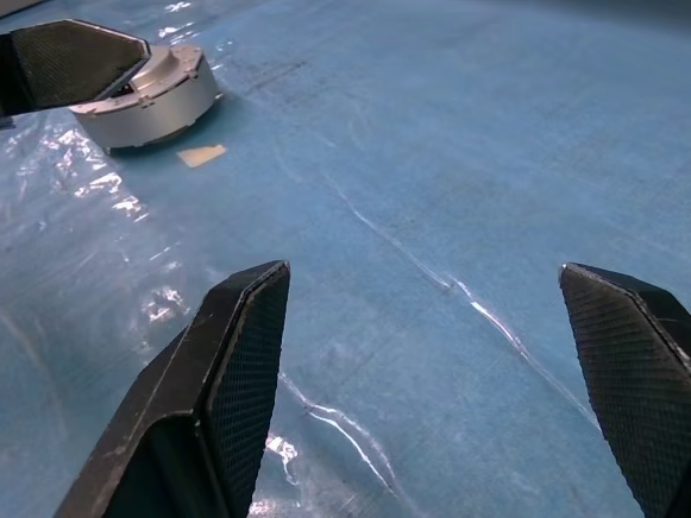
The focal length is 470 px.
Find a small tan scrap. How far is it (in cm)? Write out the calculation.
Pixel: (201, 156)
Edges: (182, 160), (224, 152)
Span in pixels = √((224 - 182)² + (160 - 152)²) = 43 px
True span ≈ 2.8 cm
Distance = focal length × true span / span in pixels = 470 × 2.8 / 43 = 30.6 cm
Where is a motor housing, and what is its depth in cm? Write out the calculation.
Pixel: (157, 95)
Edges: (95, 143), (206, 59)
Span in pixels = √((206 - 95)² + (143 - 59)²) = 139 px
True span ≈ 9.3 cm
Distance = focal length × true span / span in pixels = 470 × 9.3 / 139 = 31.4 cm
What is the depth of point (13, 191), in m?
0.307
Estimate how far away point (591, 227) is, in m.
0.194
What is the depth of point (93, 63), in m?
0.133
